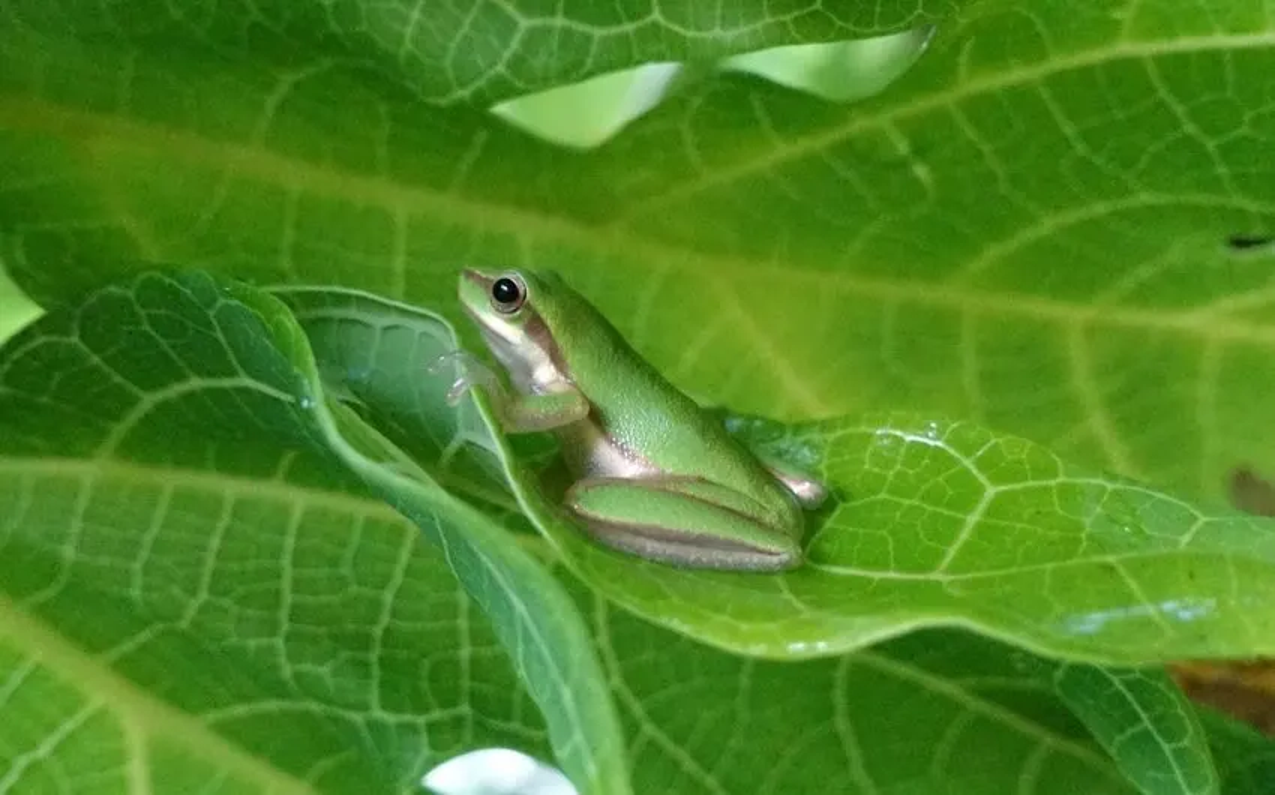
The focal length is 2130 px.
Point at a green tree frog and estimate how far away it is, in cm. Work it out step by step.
Location: (630, 435)
Edge pixels: (459, 285), (789, 567)
Apparent size = √((789 - 459)² + (567 - 285)²) = 434 px
True size ≈ 2.4 cm
Depth = focal length · true size / apparent size = 2130 · 2.4 / 434 = 11.8 cm
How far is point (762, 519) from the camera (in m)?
0.111
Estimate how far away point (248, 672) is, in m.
0.111
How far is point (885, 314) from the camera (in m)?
0.128
